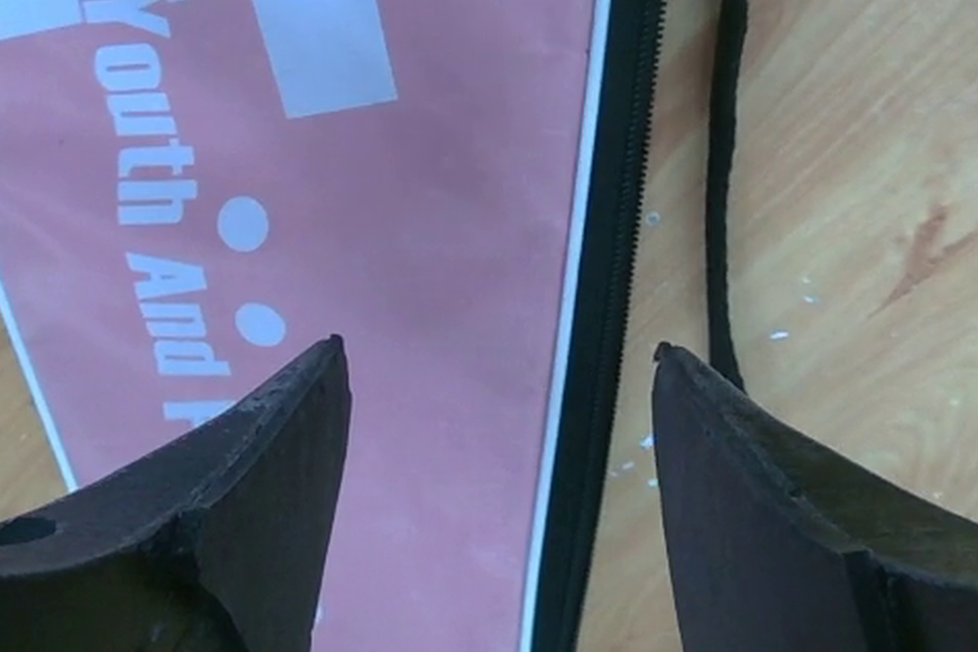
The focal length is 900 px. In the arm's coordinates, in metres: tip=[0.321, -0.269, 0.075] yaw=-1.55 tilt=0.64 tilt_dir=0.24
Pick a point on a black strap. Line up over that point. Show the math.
Black strap: at (733, 15)
Where the gripper would land: (534, 281)
Gap right in the picture ≈ 0.038 m
Gap up in the picture ≈ 0.056 m
Picture right, in the arm's axes = (cos(yaw), sin(yaw)) = (cos(-1.55), sin(-1.55)) = (0.021, -1.000)
Picture up, in the arm's axes = (-sin(yaw), cos(yaw)) = (1.000, 0.021)
Move = gap right × picture right + gap up × picture up = 0.038 × (0.021, -1.000) + 0.056 × (1.000, 0.021) = (0.057, -0.037) m
Target = tip + move = (0.321, -0.269) + (0.057, -0.037) = (0.378, -0.306) m
Distance to move = √(0.057² + (-0.037)²) = 0.068 m
Lined up before the move (within 0.02 m)? 0.068 ≥ 0.02, so no
